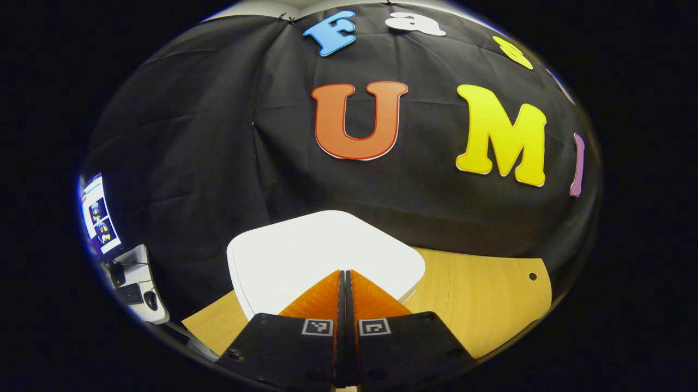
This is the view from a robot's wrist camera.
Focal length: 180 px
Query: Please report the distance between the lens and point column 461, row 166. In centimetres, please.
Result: 37.9 cm
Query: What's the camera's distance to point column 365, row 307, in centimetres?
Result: 8.7 cm
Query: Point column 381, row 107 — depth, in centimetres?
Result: 41.6 cm
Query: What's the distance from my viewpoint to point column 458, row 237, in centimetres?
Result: 45.3 cm
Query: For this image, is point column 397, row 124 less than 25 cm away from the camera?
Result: no
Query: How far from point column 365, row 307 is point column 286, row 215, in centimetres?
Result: 64.5 cm
